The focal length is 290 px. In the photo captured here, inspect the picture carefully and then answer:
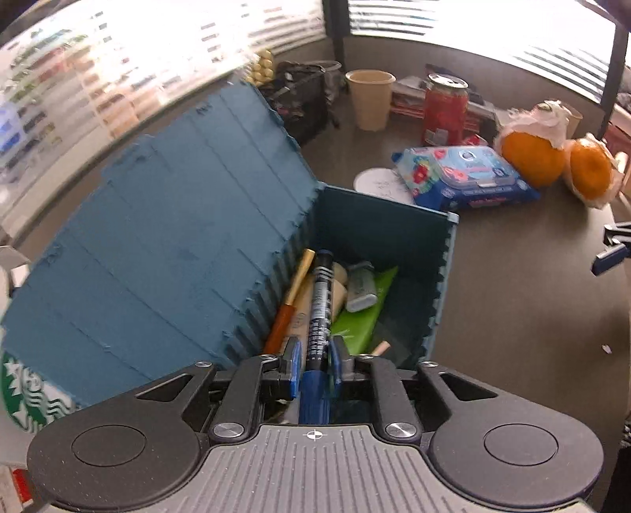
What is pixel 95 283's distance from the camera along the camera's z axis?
0.099 m

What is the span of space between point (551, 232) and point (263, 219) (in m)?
0.361

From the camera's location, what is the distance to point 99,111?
233mm

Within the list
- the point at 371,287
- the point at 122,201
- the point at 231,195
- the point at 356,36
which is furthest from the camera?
the point at 356,36

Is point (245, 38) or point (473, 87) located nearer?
point (245, 38)

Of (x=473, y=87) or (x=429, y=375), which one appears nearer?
(x=429, y=375)

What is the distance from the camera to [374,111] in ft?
1.376

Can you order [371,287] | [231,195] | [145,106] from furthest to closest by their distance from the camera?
[145,106] > [371,287] > [231,195]

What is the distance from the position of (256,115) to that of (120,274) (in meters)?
0.131

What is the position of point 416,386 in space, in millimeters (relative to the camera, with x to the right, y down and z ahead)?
(33, 38, 88)

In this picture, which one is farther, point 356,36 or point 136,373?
point 356,36

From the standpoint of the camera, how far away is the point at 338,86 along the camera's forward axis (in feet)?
1.687

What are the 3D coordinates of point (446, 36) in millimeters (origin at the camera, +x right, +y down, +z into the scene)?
(271, -491, 414)

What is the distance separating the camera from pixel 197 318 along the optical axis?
14.2cm

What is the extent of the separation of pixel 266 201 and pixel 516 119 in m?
0.358

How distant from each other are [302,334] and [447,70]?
21.89 inches

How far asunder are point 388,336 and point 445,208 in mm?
174

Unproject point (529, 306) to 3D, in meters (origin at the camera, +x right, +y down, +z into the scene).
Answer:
(0.218, 0.035, 0.240)

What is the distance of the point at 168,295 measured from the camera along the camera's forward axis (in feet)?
0.424

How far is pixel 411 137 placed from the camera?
432mm

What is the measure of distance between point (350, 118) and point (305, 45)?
203mm

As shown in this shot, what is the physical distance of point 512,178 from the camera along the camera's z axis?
303 millimetres

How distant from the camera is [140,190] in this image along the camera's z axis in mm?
116
